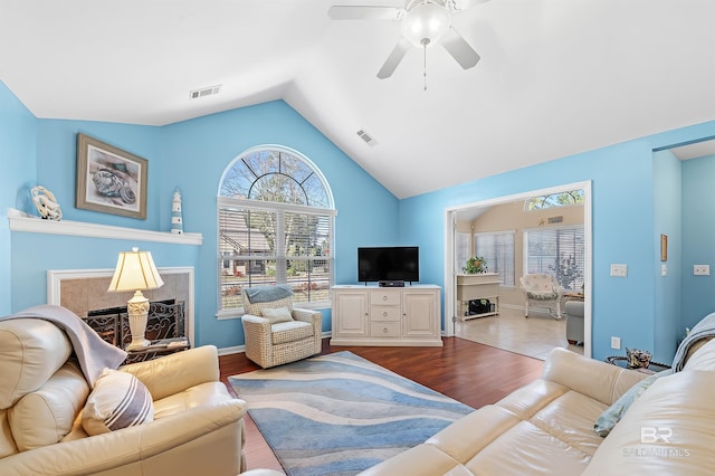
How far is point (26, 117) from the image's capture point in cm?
212

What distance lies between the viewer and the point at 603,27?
2.14m

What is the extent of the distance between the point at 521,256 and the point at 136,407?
24.7ft

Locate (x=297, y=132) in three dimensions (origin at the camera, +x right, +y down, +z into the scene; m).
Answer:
(-0.89, -1.56, 4.40)

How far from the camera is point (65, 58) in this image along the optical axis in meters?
1.80

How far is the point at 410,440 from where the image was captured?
6.45 ft

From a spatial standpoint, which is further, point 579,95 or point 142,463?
point 579,95

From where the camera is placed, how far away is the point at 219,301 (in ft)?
12.3

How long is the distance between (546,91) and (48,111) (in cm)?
414

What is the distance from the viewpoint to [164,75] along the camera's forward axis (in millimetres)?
2355

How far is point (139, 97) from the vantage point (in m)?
2.54

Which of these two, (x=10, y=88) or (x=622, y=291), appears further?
(x=622, y=291)

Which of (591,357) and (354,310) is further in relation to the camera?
(354,310)

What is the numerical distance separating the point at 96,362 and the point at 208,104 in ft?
9.29

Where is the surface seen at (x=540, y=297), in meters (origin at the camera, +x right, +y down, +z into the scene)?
(3.69, 1.21, 5.99)

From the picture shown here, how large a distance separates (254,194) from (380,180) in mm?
2138

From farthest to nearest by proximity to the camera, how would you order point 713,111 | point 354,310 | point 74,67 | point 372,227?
point 372,227
point 354,310
point 713,111
point 74,67

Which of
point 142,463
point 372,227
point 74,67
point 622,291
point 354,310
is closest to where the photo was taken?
point 142,463

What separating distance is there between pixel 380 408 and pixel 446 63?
310 cm

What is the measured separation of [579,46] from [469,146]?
146cm

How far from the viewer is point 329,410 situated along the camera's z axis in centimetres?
237

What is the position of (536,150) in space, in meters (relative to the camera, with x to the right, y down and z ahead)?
(2.03, -0.99, 3.36)

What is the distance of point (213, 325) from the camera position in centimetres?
366
